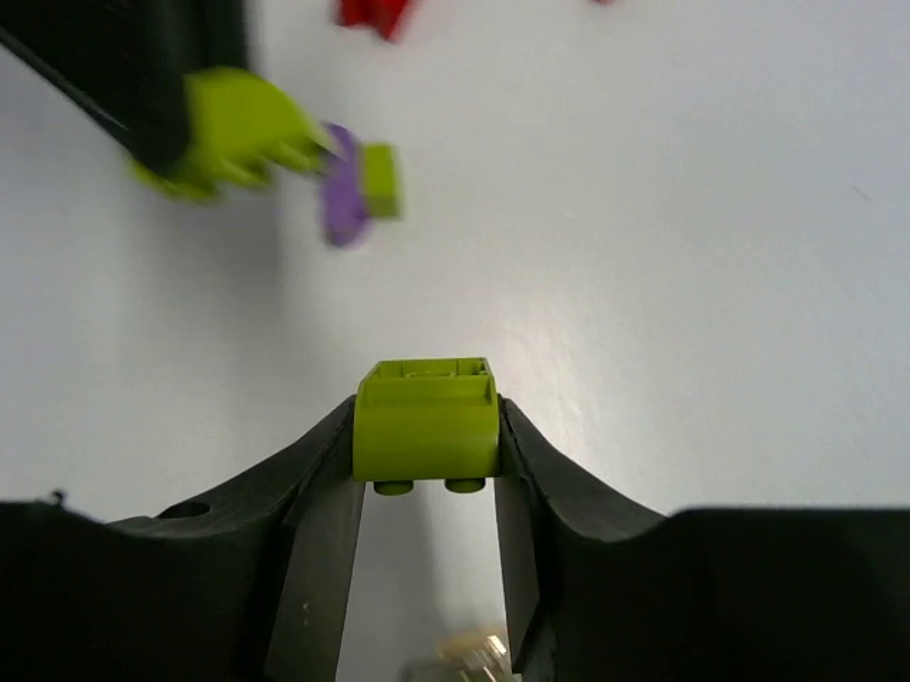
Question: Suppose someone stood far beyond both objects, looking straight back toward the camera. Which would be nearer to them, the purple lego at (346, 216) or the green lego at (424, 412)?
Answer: the purple lego

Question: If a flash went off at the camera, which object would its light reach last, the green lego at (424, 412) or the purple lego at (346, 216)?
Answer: the purple lego

